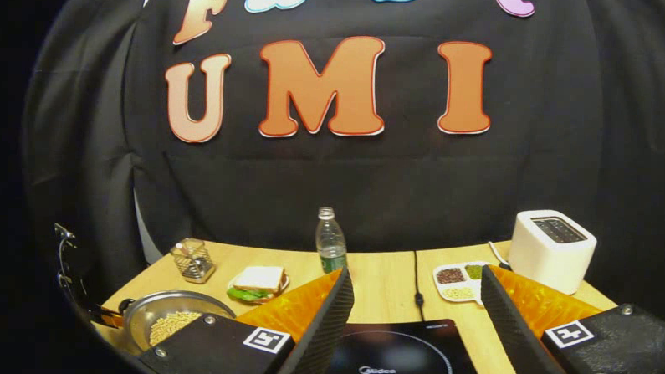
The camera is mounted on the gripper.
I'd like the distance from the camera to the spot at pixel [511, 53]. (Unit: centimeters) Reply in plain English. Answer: The distance between the lens and the spot at pixel [511, 53] is 57 cm.
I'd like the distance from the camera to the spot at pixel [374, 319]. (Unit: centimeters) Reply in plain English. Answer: The distance between the lens and the spot at pixel [374, 319] is 46 cm.
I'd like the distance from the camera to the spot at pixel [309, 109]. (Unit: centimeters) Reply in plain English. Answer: The distance between the lens and the spot at pixel [309, 109] is 71 cm.
